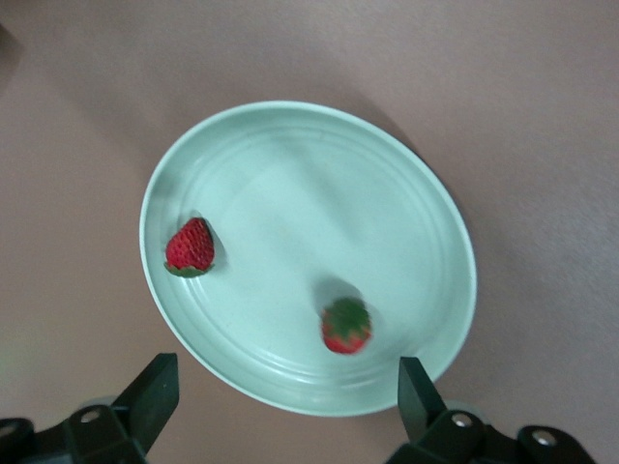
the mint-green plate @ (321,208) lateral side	Right
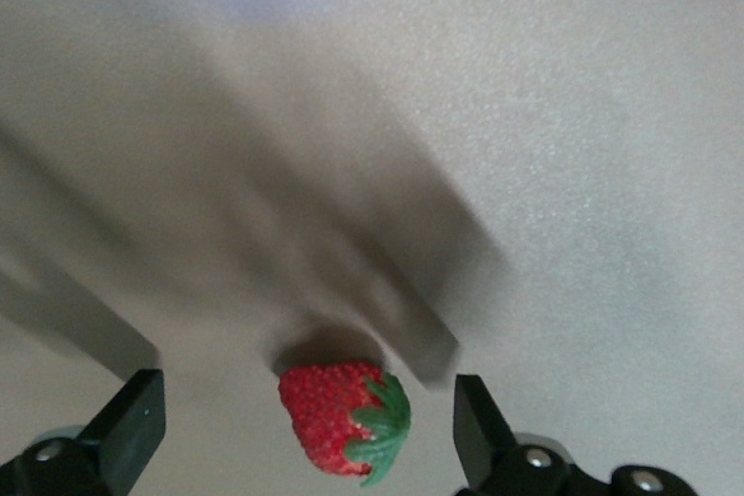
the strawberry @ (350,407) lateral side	Right
